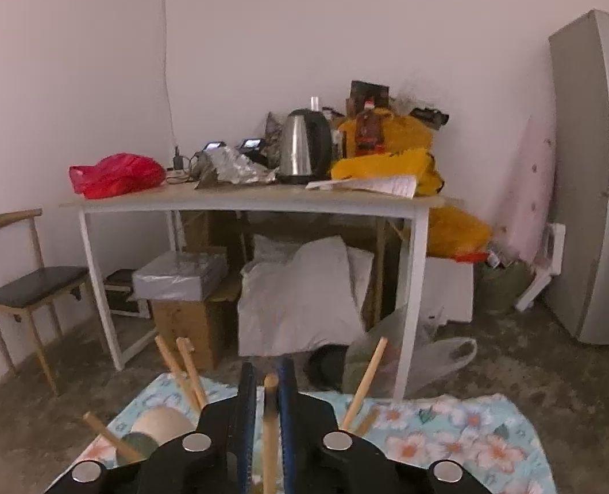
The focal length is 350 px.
Has the surface at (109, 130) got more than 2.8 m of space between it and the camera?
[1] Yes
[2] No
2
Give me the range from the camera to the surface at (450, 228).
[1] 1.78 m
[2] 0.83 m
1
What's nearer the camera in this picture, the surface at (128, 385) or the surface at (200, 229)?
[1] the surface at (200, 229)
[2] the surface at (128, 385)
2
Which one is more in the foreground, the surface at (37, 142) or the surface at (251, 22)?
[1] the surface at (251, 22)
[2] the surface at (37, 142)
2
